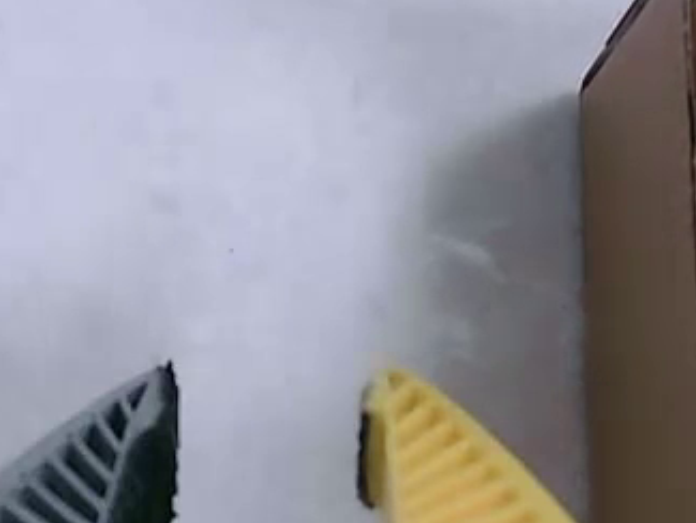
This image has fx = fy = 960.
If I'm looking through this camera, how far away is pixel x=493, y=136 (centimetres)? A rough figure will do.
21 centimetres
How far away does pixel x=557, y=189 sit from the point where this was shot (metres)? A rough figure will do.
0.20 metres
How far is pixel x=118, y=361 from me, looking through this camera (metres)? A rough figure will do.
0.18 metres
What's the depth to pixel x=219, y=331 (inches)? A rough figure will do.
7 inches
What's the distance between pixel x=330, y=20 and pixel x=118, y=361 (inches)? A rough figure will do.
3 inches
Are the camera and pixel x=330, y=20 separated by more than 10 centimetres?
yep
